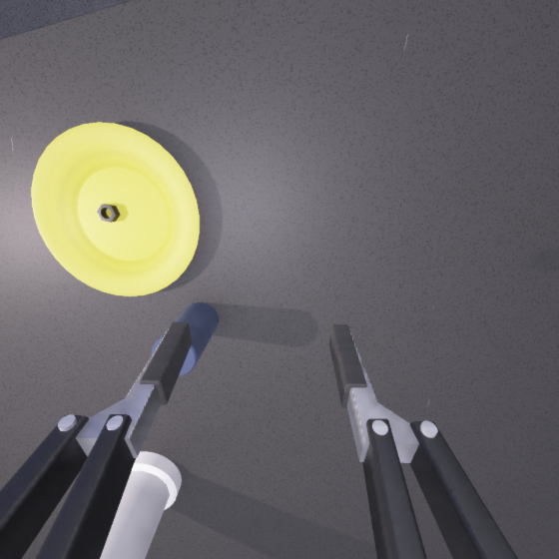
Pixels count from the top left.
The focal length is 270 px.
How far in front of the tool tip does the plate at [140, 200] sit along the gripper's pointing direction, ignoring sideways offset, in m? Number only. 0.168
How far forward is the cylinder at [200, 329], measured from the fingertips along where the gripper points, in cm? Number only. 9.4
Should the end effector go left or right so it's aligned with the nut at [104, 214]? left
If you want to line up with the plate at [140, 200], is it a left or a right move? left
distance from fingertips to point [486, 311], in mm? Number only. 282
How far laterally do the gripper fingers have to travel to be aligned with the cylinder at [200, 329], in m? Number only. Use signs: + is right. -0.066
